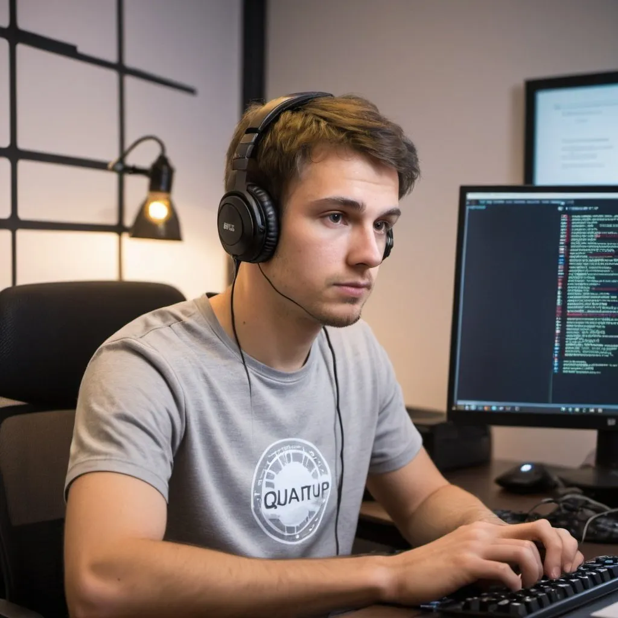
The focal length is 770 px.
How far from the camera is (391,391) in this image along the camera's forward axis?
4.42 ft

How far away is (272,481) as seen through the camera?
109cm

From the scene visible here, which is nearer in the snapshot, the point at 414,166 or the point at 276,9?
the point at 414,166

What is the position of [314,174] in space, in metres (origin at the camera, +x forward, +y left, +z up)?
(1.05, -0.01, 0.18)

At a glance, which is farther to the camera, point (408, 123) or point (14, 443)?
point (408, 123)

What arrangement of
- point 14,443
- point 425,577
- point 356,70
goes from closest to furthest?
point 425,577 < point 14,443 < point 356,70

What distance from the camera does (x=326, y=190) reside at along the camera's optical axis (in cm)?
104

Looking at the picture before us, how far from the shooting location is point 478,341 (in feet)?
4.40

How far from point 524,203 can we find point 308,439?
1.84 ft

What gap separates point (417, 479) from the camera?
4.19 ft

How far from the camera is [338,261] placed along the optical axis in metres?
1.04

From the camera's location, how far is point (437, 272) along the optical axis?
2.13 m

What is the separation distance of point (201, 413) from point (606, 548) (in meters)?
0.60

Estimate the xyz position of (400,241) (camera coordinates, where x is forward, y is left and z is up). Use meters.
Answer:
(2.20, -0.26, 0.19)

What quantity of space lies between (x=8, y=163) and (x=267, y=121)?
100cm

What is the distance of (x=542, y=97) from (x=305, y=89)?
768mm

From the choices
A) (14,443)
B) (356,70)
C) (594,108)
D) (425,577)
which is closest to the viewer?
(425,577)

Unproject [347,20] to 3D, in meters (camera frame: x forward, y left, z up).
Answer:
(2.29, -0.11, 0.86)

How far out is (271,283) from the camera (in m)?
1.09

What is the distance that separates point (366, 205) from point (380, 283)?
1.18 meters

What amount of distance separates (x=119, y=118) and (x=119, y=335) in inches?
47.8

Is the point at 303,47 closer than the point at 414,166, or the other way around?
the point at 414,166

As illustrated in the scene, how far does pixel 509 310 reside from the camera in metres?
1.33
